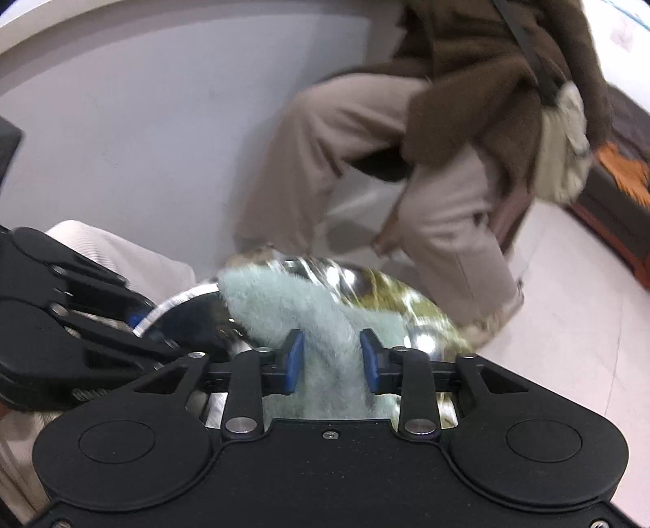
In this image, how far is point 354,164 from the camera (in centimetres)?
70.2

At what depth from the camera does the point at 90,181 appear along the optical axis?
1.392 feet

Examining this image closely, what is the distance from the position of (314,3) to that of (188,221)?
1.981ft

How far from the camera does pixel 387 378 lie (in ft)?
0.28

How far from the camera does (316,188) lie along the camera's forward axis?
673 millimetres

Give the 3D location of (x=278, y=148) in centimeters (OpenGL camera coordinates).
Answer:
(-12.1, 24.9, -62.6)

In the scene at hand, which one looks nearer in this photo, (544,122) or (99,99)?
(99,99)

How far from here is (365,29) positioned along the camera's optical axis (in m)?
0.64

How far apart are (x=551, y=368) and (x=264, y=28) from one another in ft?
4.14

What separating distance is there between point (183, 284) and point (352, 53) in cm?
71.7

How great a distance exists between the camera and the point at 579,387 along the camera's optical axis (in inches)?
29.10

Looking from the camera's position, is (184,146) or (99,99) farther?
(184,146)

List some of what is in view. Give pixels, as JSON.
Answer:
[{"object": "cloth", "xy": [331, 325]}]

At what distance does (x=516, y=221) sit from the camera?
0.76 metres

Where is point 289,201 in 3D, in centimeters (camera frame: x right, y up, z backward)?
(-10.3, 14.4, -69.5)

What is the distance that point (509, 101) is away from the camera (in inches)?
15.78

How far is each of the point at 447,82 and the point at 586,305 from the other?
1.22m

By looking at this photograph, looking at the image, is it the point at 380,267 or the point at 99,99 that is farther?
the point at 380,267
